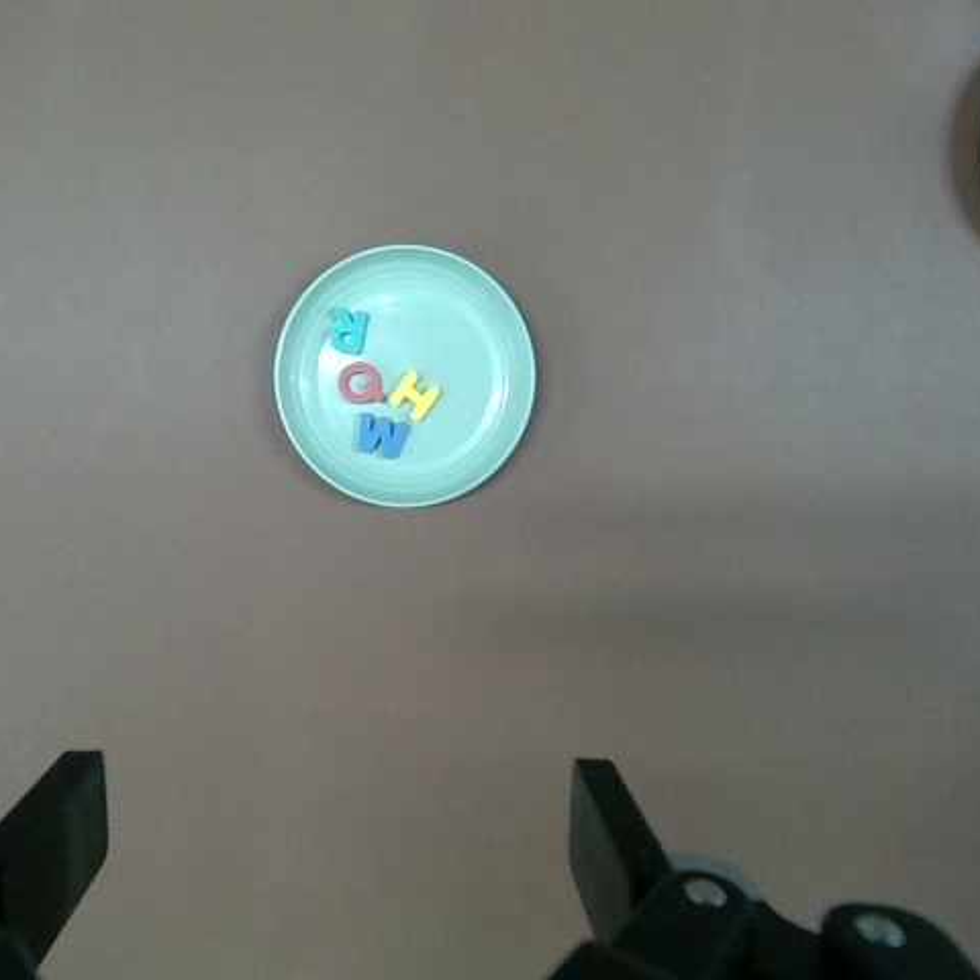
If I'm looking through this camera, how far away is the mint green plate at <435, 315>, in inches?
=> approximately 24.4 in
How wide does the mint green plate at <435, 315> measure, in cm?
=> approximately 19.9 cm
